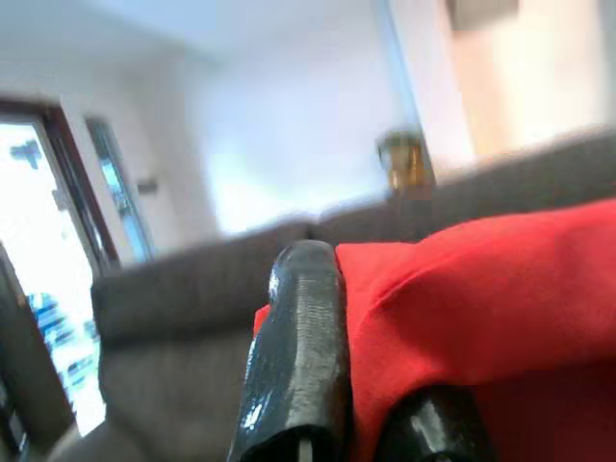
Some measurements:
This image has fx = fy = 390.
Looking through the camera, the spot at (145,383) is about 94.1 centimeters away.
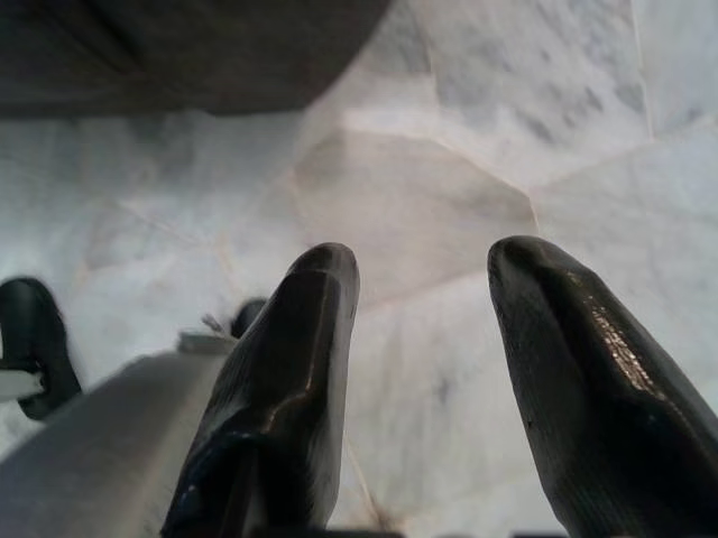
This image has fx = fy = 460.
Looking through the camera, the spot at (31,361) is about 57.2 centimeters away.
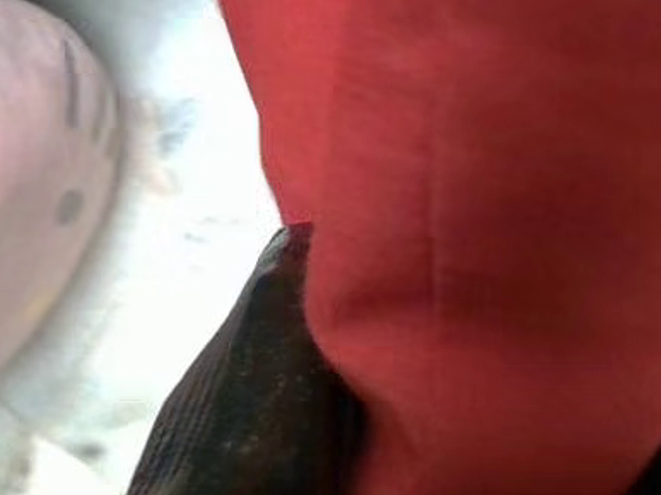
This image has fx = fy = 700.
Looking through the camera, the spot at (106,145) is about 65.3 centimeters away.
